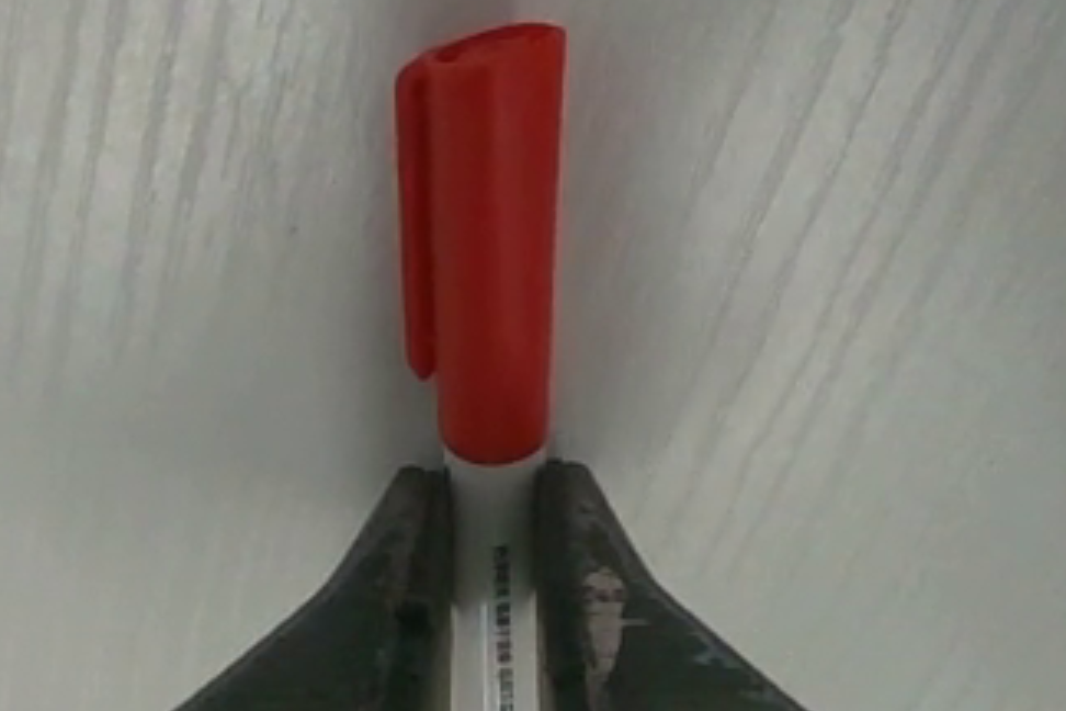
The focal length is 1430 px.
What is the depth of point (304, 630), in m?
0.099
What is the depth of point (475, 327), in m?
0.135
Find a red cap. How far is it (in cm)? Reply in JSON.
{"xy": [475, 93], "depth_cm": 12.3}
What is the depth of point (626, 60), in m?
0.131
